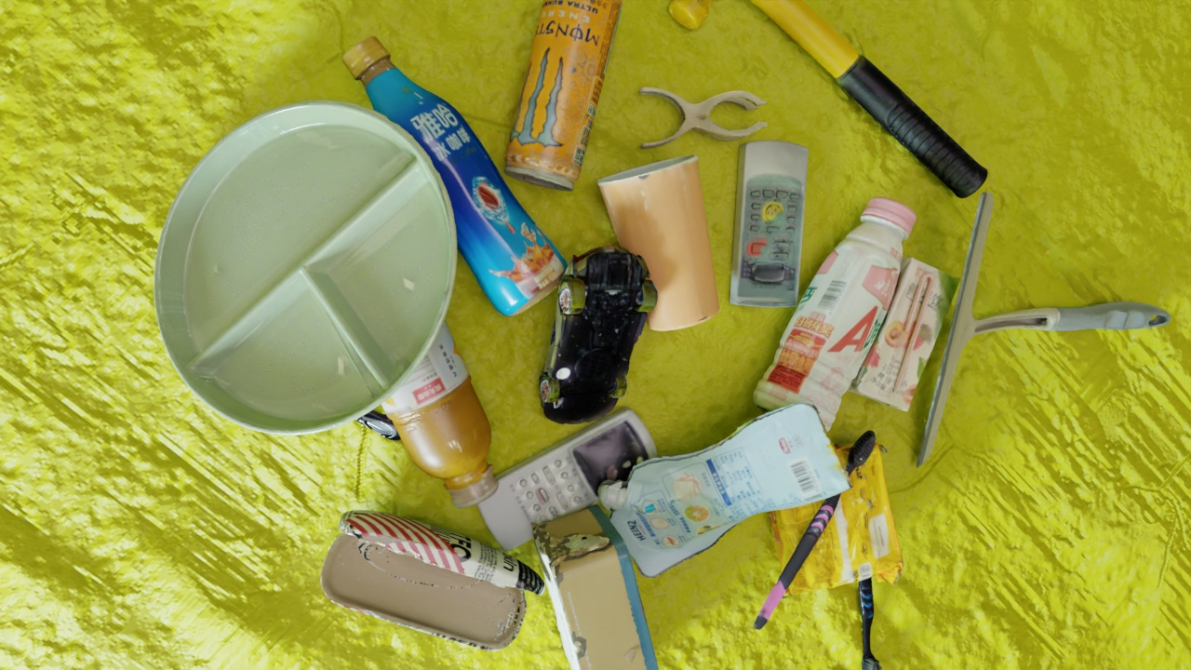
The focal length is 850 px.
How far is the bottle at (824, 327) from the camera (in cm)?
69.8
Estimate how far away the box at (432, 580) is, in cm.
64.9
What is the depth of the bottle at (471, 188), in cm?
62.2
